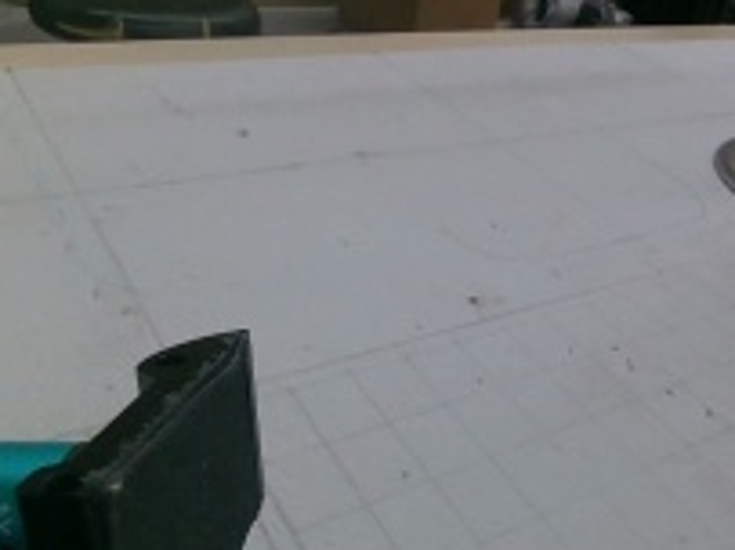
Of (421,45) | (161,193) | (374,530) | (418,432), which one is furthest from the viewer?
(421,45)

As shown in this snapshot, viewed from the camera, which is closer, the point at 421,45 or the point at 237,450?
the point at 237,450

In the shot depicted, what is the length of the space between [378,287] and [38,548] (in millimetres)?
217

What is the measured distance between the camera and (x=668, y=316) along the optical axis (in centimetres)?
28.3

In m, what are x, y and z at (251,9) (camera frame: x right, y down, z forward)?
(-0.163, -0.386, 1.215)

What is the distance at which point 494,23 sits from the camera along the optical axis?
7.841 feet

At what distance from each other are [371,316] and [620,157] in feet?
0.669

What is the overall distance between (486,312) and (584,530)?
0.315ft

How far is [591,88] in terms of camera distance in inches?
19.22

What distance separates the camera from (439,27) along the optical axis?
7.595ft

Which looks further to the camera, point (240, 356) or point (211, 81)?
point (211, 81)

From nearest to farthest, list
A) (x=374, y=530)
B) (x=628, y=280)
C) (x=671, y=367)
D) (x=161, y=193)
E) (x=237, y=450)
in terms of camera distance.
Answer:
(x=237, y=450) < (x=374, y=530) < (x=671, y=367) < (x=628, y=280) < (x=161, y=193)

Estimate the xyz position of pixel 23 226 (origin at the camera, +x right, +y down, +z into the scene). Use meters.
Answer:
(-0.118, -0.016, 0.295)

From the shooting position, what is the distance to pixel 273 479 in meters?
0.204

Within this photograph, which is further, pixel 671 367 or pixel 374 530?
pixel 671 367

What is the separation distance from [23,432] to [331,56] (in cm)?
32.3

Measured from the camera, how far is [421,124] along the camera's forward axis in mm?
410

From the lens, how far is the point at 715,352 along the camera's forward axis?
0.874 ft

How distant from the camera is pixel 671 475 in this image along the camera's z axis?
214 mm

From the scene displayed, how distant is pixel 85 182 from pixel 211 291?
0.088 m

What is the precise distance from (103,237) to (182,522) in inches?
9.06

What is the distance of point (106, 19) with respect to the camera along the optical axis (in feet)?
3.678

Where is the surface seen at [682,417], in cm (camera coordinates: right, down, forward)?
(10.0, 4.5, 23.5)
